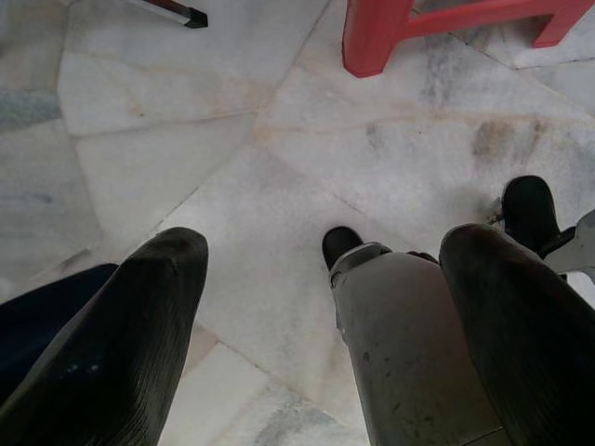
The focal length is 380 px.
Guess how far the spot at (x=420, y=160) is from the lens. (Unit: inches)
roughly 23.8 inches

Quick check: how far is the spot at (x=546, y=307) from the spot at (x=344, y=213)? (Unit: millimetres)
roughly 551 millimetres

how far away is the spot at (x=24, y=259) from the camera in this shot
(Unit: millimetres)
roughly 656 millimetres

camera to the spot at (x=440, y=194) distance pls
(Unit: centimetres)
roughly 60.5 centimetres

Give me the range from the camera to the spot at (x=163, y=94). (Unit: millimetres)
roughly 625 millimetres

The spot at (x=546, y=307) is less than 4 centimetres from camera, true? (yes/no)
no

